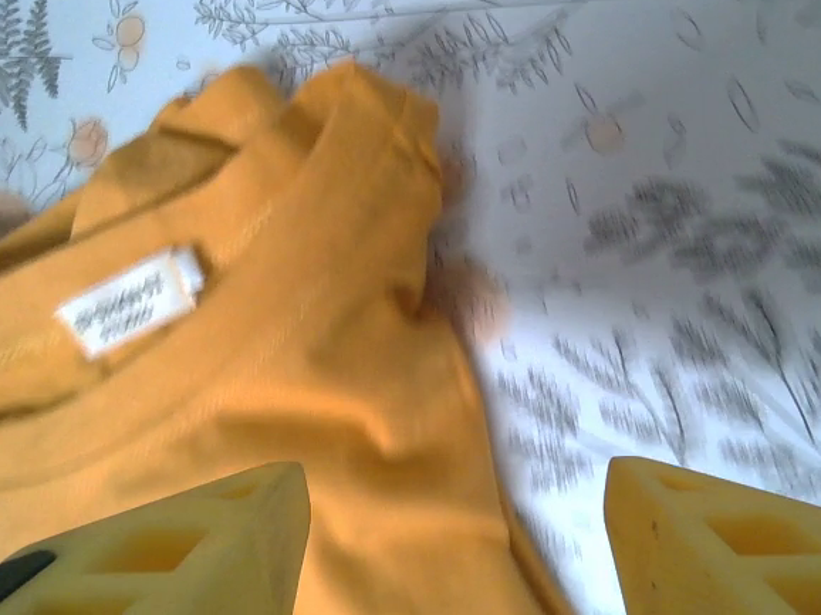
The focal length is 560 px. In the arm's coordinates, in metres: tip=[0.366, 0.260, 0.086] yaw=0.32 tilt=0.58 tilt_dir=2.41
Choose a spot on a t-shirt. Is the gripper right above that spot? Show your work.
T-shirt: pixel (311, 358)
Spot straight below the gripper: (527, 411)
Offset right in the image ≈ -0.049 m
Offset up in the image ≈ 0.017 m
Image right, in the arm's axes = (cos(yaw), sin(yaw)) = (cos(0.32), sin(0.32)) = (0.949, 0.315)
Image up, in the arm's axes = (-sin(yaw), cos(yaw)) = (-0.315, 0.949)
Move = offset right × image right + offset up × image up = -0.049 × (0.949, 0.315) + 0.017 × (-0.315, 0.949) = (-0.052, 0.001) m
New position = tip + move = (0.366, 0.260) + (-0.052, 0.001) = (0.314, 0.261) m
Length of the move = √((-0.052)² + 0.001²) = 0.052 m
Lined up (within 0.02 m)? 0.052 ≥ 0.02, so no
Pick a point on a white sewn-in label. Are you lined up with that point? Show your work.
White sewn-in label: pixel (138, 301)
Spot straight below the gripper: (527, 411)
Offset right in the image ≈ -0.097 m
Offset up in the image ≈ 0.032 m
Image right, in the arm's axes = (cos(yaw), sin(yaw)) = (cos(0.32), sin(0.32)) = (0.949, 0.315)
Image up, in the arm's axes = (-sin(yaw), cos(yaw)) = (-0.315, 0.949)
Move = offset right × image right + offset up × image up = -0.097 × (0.949, 0.315) + 0.032 × (-0.315, 0.949) = (-0.102, 0.000) m
New position = tip + move = (0.366, 0.260) + (-0.102, 0.000) = (0.264, 0.260) m
Length of the move = √((-0.102)² + 0.000²) = 0.102 m
Lined up (within 0.02 m)? 0.102 ≥ 0.02, so no
